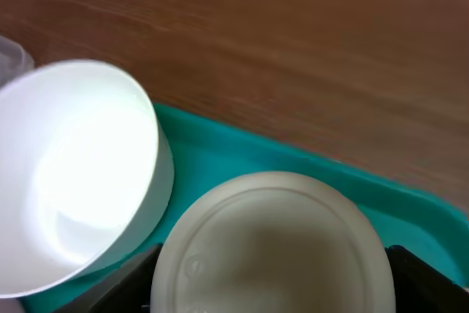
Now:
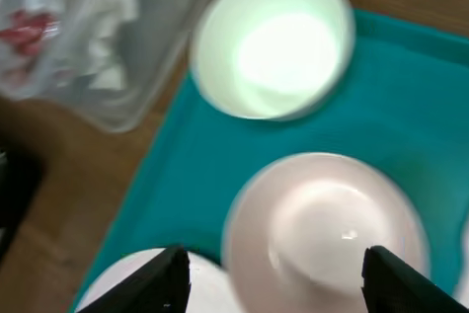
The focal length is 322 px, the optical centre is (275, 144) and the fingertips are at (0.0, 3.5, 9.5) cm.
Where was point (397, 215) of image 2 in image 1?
out of view
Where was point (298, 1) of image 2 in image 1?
[104, 102]
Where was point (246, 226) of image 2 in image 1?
out of view
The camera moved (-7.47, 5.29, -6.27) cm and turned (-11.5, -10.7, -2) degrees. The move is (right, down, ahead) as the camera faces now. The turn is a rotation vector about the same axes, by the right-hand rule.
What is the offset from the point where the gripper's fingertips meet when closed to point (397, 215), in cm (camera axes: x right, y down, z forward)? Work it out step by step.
Same point in image 1: out of view, so can't triangulate
Estimated depth ≈ 21.7 cm
Right of the camera = (x − centre x) × depth ÷ focal length = (397 − 275) × 21.7 ÷ 322 = 8.2 cm
Down from the camera = (y − centre y) × depth ÷ focal length = (215 − 144) × 21.7 ÷ 322 = 4.8 cm
Offset = (right, down, depth) − fingertips = (8.2, 4.8, 21.7) − (0.0, 3.5, 9.5) = (8.2, 1.3, 12.2) cm
Between the fingers? no
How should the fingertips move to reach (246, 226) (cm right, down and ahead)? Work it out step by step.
Same point in image 1: out of view, so can't triangulate
Estimated depth ≈ 22.8 cm
Right of the camera = (x − centre x) × depth ÷ focal length = (246 − 275) × 22.8 ÷ 322 = -2.1 cm
Down from the camera = (y − centre y) × depth ÷ focal length = (226 − 144) × 22.8 ÷ 322 = 5.8 cm
Offset = (right, down, depth) − fingertips = (-2.1, 5.8, 22.8) − (0.0, 3.5, 9.5) = (-2.1, 2.3, 13.3) cm
Between the fingers? no
